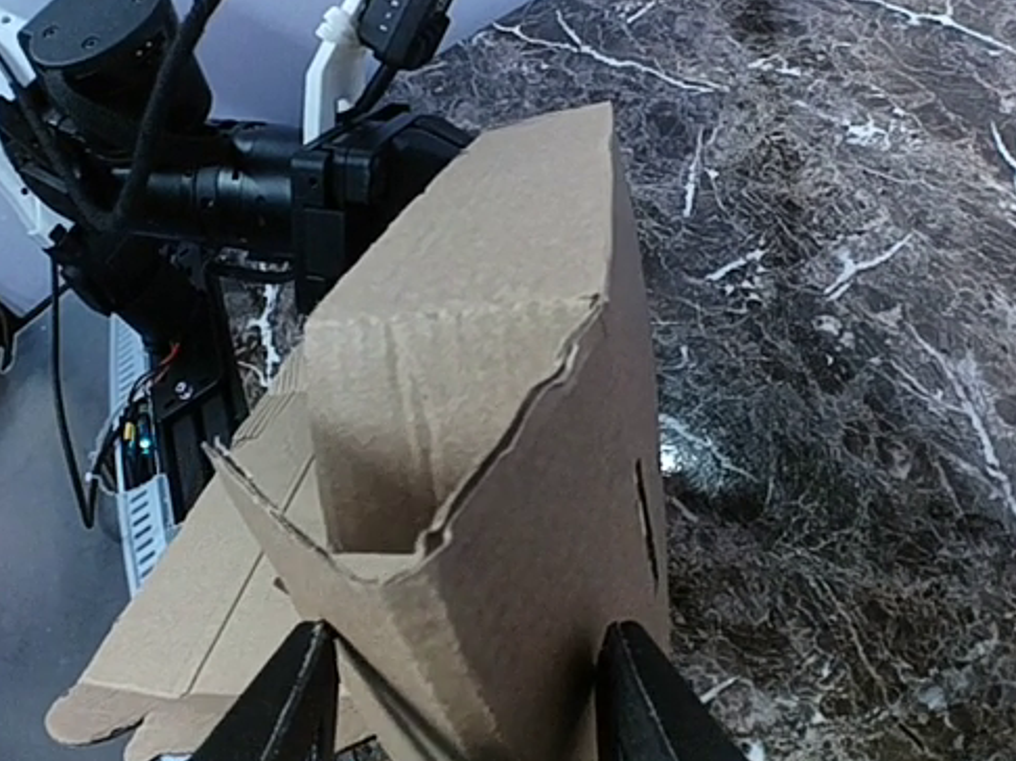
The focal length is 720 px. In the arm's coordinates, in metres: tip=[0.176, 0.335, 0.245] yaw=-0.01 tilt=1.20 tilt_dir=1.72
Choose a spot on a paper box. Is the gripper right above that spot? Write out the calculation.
Paper box: at (410, 477)
Spot straight below the gripper: (672, 750)
Offset right in the image ~ -0.006 m
Offset up in the image ~ 0.027 m
Image right, in the arm's axes = (cos(yaw), sin(yaw)) = (cos(-0.01), sin(-0.01)) = (1.000, -0.010)
Image up, in the arm's axes = (-sin(yaw), cos(yaw)) = (0.010, 1.000)
Move = offset right * image right + offset up * image up = -0.006 * (1.000, -0.010) + 0.027 * (0.010, 1.000) = (-0.006, 0.027) m
New position = tip + move = (0.176, 0.335) + (-0.006, 0.027) = (0.170, 0.362) m
Distance to move = sqrt((-0.006)**2 + 0.027**2) = 0.028 m
Lined up (within 0.02 m)? 0.028 >= 0.02, so no
